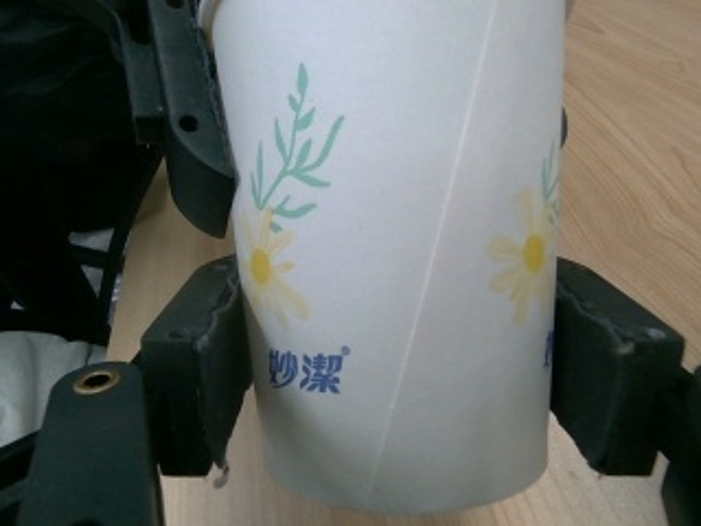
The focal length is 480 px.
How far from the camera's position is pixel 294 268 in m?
0.071

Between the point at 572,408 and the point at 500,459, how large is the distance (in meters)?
0.016

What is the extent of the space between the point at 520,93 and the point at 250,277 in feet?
0.162

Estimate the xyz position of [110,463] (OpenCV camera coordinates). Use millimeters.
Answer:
(-26, 22, 52)

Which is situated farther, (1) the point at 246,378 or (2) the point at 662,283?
(2) the point at 662,283

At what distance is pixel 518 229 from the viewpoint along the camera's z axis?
0.069 m

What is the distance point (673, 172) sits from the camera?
0.260m

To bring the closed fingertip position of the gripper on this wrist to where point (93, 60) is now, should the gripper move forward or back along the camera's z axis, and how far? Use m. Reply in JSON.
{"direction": "forward", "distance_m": 0.139}

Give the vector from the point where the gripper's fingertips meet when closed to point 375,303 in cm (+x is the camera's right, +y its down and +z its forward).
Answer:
(-0.5, -0.1, -4.4)

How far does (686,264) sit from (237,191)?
220mm

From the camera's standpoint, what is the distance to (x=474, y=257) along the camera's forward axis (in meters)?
0.067

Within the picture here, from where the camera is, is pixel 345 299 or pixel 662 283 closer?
pixel 345 299

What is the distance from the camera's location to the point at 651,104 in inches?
11.96

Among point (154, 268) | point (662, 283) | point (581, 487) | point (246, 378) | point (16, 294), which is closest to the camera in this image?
point (246, 378)

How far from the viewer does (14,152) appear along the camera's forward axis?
0.304 m

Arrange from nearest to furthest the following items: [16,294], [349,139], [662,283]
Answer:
[349,139], [662,283], [16,294]

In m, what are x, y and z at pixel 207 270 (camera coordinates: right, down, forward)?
(-0.029, 0.002, 0.095)

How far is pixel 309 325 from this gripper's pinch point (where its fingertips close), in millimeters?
44

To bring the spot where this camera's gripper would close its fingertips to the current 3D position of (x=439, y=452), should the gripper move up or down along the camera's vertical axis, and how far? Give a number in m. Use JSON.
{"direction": "down", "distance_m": 0.022}

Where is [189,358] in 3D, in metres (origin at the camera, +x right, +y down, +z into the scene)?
(-0.022, 0.013, 0.065)

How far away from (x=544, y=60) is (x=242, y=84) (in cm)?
4.5

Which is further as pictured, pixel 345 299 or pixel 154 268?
pixel 154 268

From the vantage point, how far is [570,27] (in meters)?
0.401

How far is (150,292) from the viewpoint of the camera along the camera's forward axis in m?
0.307

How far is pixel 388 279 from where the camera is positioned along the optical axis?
67 millimetres

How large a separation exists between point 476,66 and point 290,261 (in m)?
0.037
